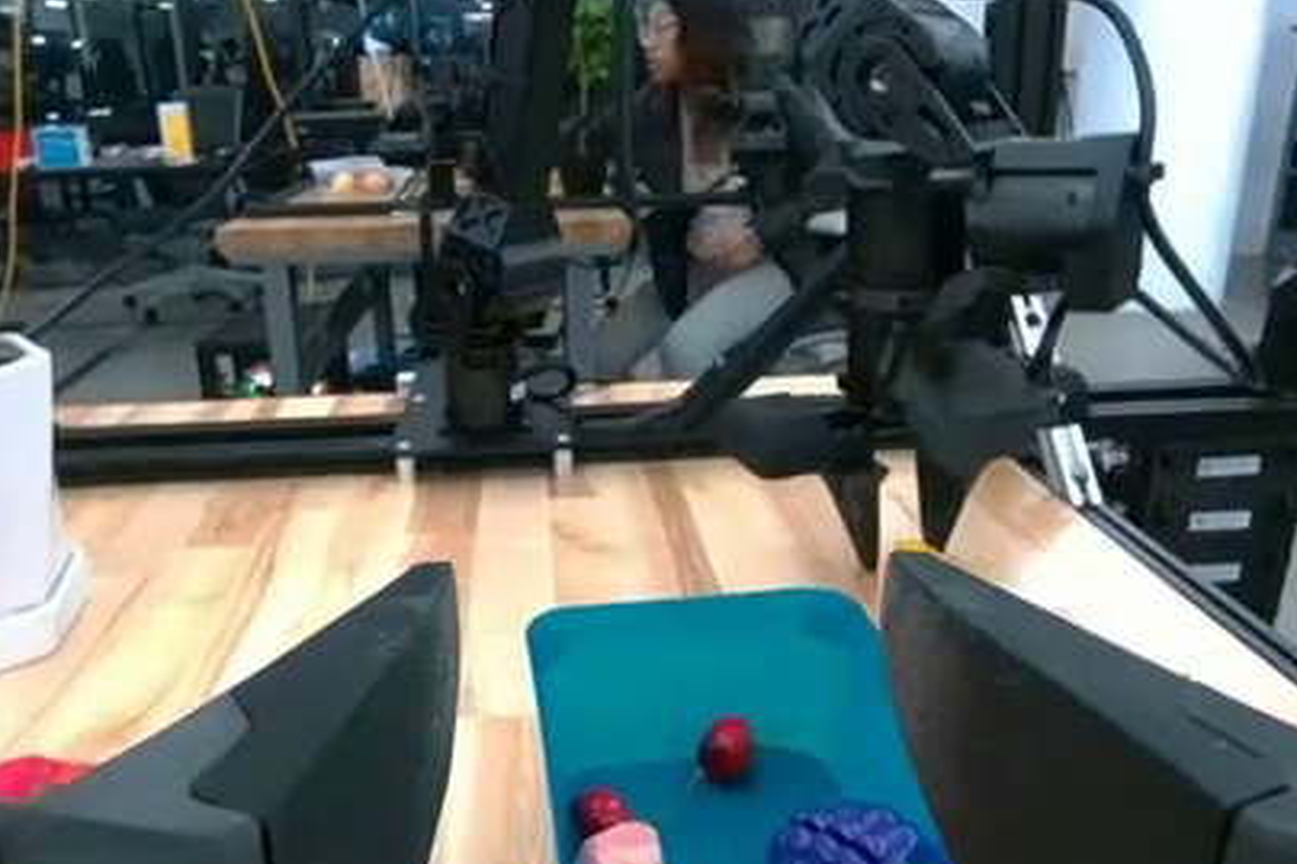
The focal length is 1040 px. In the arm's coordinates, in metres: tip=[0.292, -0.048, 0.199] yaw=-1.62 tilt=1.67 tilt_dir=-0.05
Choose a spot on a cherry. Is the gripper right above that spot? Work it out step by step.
Cherry: at (727, 753)
Where the gripper would land: below the image
Offset right in the image ≈ 0.048 m
Offset up in the image ≈ 0.254 m
Image right, in the arm's axes = (cos(yaw), sin(yaw)) = (cos(-1.62), sin(-1.62)) = (-0.049, -0.999)
Image up, in the arm's axes = (-sin(yaw), cos(yaw)) = (0.999, -0.049)
Move = offset right · image right + offset up · image up = 0.048 · (-0.049, -0.999) + 0.254 · (0.999, -0.049) = (0.251, -0.060) m
New position = tip + move = (0.292, -0.048) + (0.251, -0.060) = (0.543, -0.108) m
Distance to move = √(0.251² + (-0.060)²) = 0.258 m
Lined up (within 0.02 m)? 0.258 ≥ 0.02, so no
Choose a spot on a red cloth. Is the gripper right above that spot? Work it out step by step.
Red cloth: at (4, 775)
Where the gripper would land: below the image
Offset right in the image ≈ -0.236 m
Offset up in the image ≈ 0.258 m
Image right, in the arm's axes = (cos(yaw), sin(yaw)) = (cos(-1.62), sin(-1.62)) = (-0.049, -0.999)
Image up, in the arm's axes = (-sin(yaw), cos(yaw)) = (0.999, -0.049)
Move = offset right · image right + offset up · image up = -0.236 · (-0.049, -0.999) + 0.258 · (0.999, -0.049) = (0.269, 0.223) m
New position = tip + move = (0.292, -0.048) + (0.269, 0.223) = (0.561, 0.175) m
Distance to move = √(0.269² + 0.223²) = 0.349 m
Lined up (within 0.02 m)? 0.349 ≥ 0.02, so no
